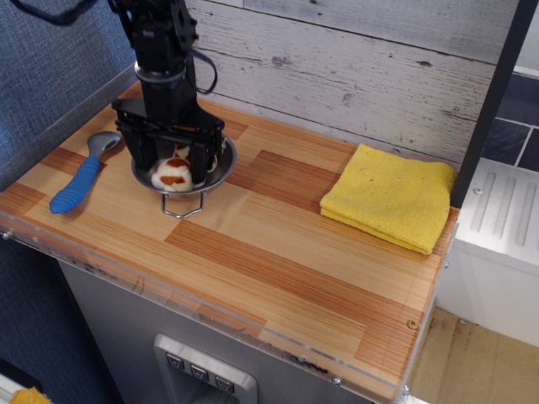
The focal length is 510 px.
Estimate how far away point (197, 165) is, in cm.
45.2
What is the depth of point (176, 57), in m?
0.40
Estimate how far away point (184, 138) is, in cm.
44.7
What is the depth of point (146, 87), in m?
0.41
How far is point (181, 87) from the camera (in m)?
0.42
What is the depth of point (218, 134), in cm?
43.6
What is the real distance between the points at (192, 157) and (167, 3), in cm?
13.6
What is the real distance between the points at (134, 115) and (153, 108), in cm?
2.5
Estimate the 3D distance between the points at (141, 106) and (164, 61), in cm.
6.9
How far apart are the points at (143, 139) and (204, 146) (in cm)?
6.6
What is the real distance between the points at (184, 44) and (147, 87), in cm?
4.8
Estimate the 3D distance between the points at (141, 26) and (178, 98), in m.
0.06
